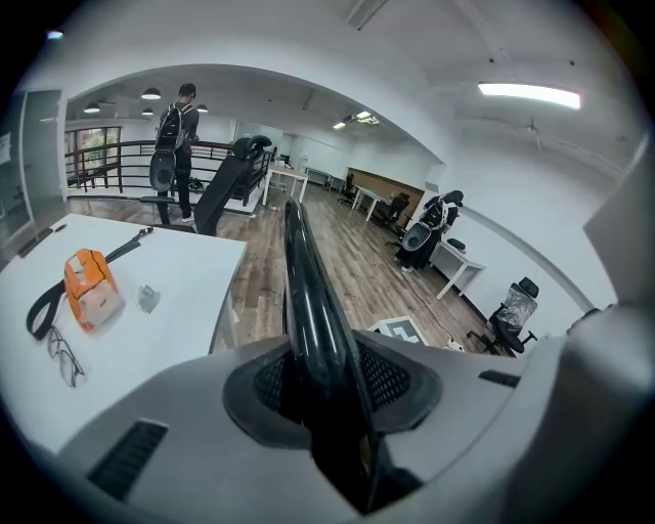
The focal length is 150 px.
Depth estimate for the spot at pixel (220, 253), please. Roughly is fine.
Answer: ~1ft.
What's the as-the-crow-flies distance from the spot at pixel (367, 307) to the spot at pixel (438, 148)? Roughly is fine.
Answer: ~11ft.
Verify: the spot at pixel (406, 259) has smaller depth from the camera than the spot at pixel (221, 184). Yes or no?
Answer: No.
